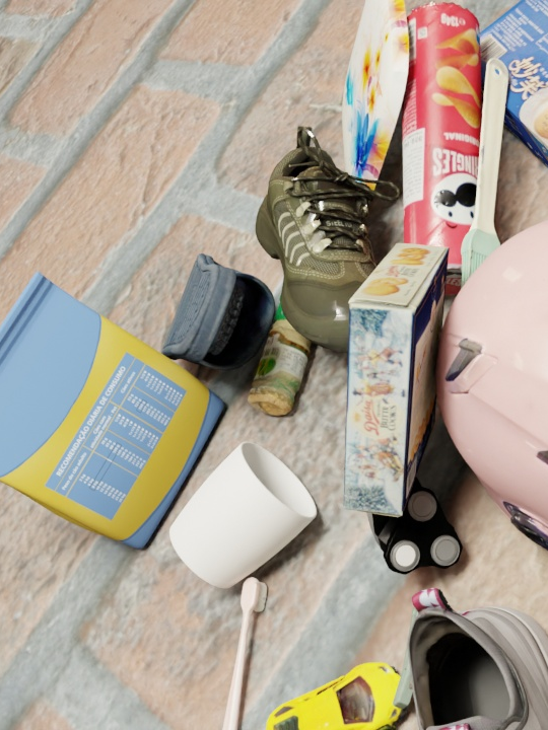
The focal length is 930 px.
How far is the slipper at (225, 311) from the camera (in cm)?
81.0
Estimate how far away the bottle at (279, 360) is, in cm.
81.5
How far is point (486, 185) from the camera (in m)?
0.732
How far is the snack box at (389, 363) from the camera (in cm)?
63.1
